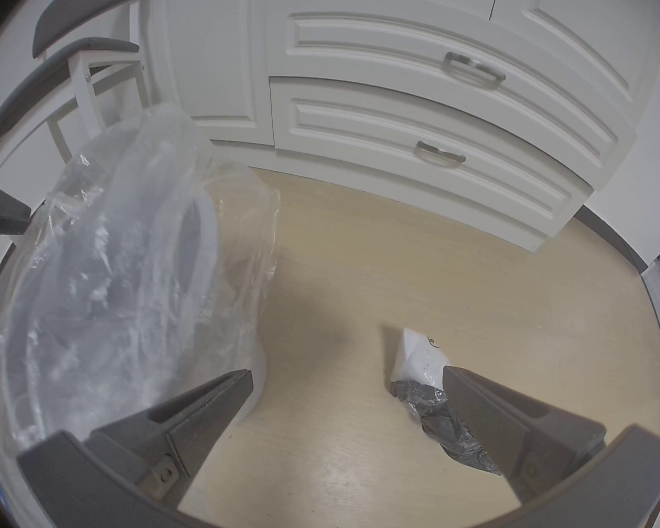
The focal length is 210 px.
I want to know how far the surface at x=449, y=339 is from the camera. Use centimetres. 31.0 cm
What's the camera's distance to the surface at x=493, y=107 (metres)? 0.251 m
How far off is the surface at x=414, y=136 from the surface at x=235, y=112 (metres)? 0.451 m
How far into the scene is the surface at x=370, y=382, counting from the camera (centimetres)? 27.1 cm
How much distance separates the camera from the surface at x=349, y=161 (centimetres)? 46.9 cm
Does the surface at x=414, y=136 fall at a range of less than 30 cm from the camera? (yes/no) no
